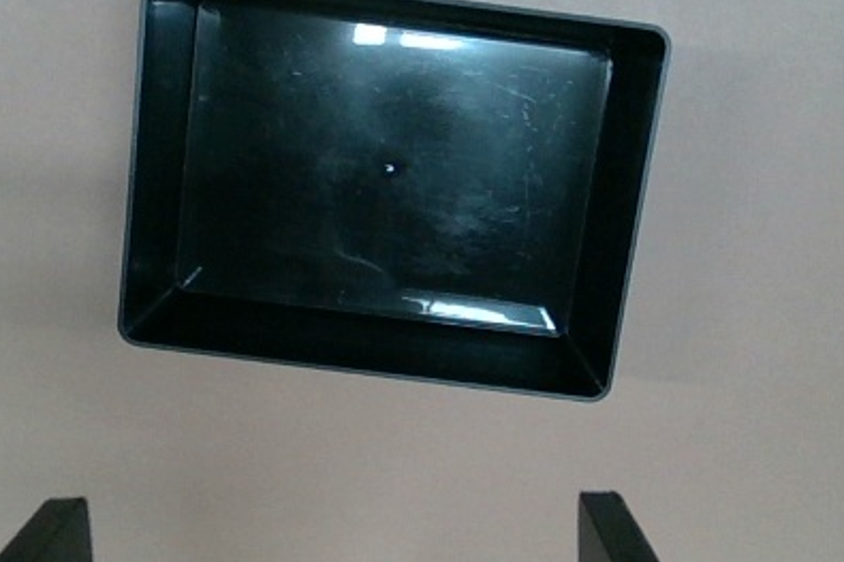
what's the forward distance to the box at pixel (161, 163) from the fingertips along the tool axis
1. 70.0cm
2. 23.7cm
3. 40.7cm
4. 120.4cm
3
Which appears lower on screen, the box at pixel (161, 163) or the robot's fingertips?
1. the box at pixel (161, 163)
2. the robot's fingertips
2
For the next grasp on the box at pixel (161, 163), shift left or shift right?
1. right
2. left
2
